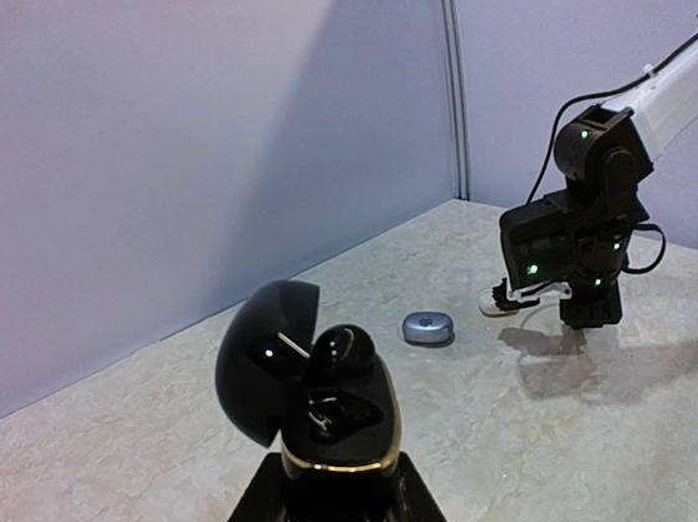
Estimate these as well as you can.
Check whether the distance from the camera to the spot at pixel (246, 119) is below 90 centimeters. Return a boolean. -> True
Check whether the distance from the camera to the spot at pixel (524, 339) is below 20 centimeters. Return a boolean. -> False
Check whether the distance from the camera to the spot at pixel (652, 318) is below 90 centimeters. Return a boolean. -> True
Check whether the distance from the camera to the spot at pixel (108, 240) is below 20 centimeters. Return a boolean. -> False
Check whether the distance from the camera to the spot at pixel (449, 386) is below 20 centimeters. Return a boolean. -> False
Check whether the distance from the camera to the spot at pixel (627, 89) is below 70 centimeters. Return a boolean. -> True
